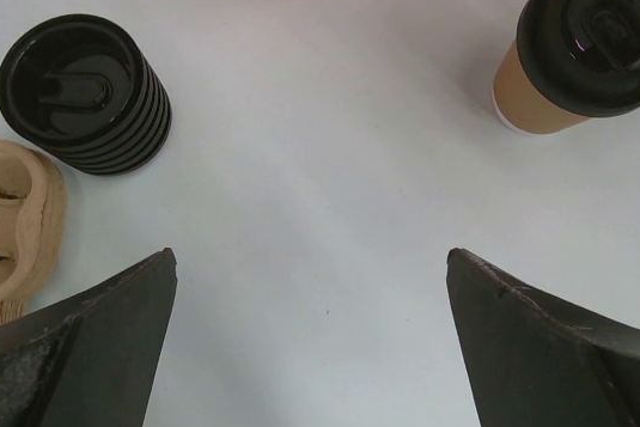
**Question:** in camera coordinates (x right, y down, z forward), what is the position of the round black lid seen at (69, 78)? use mm.
**Answer:** (-159, -84, 300)

